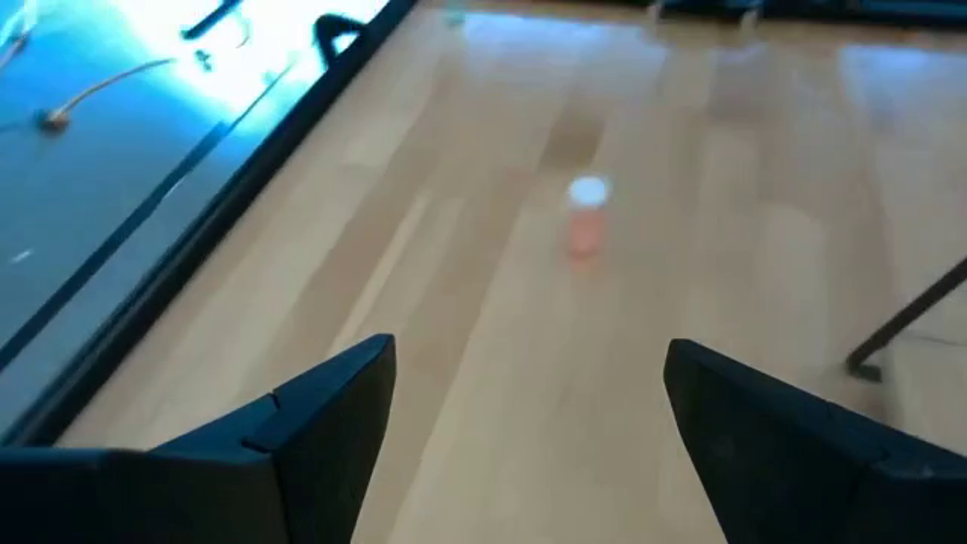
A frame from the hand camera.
**Along the approach vector, what's the offset from the TCP to the bottle at <588, 219>? Use m. Answer in JSON.**
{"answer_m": 0.253}

**Do we move right or left to line up with the bottle at <588, 219>? Answer in JSON.**
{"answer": "right"}

